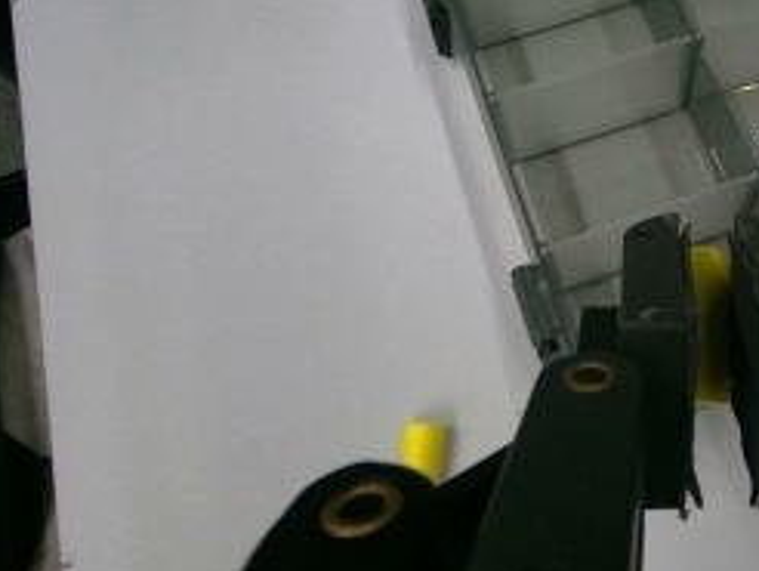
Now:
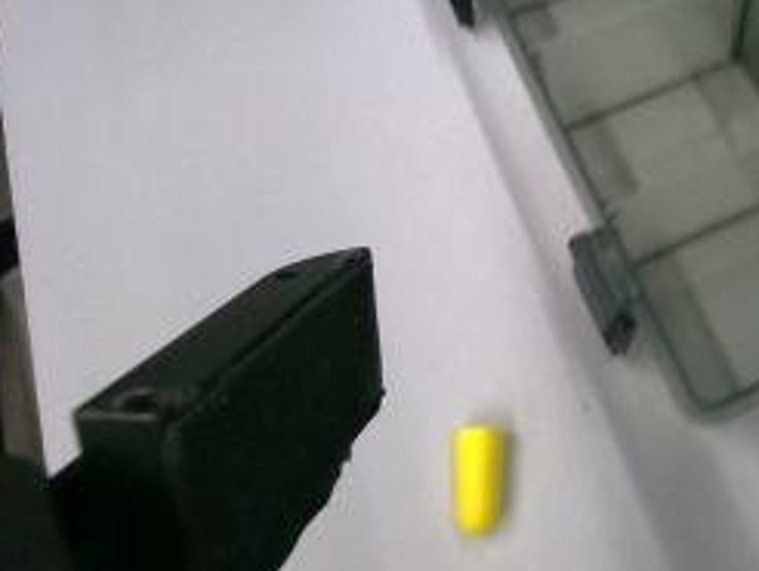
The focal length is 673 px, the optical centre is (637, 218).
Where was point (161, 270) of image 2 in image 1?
[158, 259]
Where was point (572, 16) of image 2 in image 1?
[542, 53]
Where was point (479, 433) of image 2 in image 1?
[425, 427]
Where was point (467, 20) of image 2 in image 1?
[445, 51]
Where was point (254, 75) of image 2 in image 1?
[251, 84]
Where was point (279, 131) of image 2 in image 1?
[270, 139]
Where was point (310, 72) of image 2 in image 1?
[301, 85]
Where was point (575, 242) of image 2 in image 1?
[516, 272]
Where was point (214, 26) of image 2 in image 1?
[217, 34]
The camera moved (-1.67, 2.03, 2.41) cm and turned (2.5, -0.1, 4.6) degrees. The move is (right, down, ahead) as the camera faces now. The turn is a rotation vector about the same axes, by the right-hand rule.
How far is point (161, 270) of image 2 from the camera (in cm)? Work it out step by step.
In image 1: (158, 259)
Lens distortion: small
Corrected for the turn = (158, 259) rotated by (-2.5, 0.1, -4.6) degrees = (163, 327)
Shift in y = 327 - 270 = 57 px
Pixels from centre = 327 - 218 = 109 px
Depth = (focal length * move down - pixels from centre * move ahead) / shift = (673 * 2.03 - 109 * 2.41) / 57 = (1366.19 - 262.69) / 57 = 1103.5 / 57 = 19.4 cm
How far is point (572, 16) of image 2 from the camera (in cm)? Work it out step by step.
In image 1: (542, 53)
Lens distortion: small
Corrected for the turn = (542, 53) rotated by (-2.5, 0.1, -4.6) degrees = (532, 92)
Shift in y = 92 - 16 = 76 px
Pixels from centre = 92 - 218 = -126 px
Depth = (focal length * move down - pixels from centre * move ahead) / shift = (673 * 2.03 - (-126) * 2.41) / 76 = (1366.19 - (-303.66)) / 76 = 1669.85 / 76 = 22.0 cm
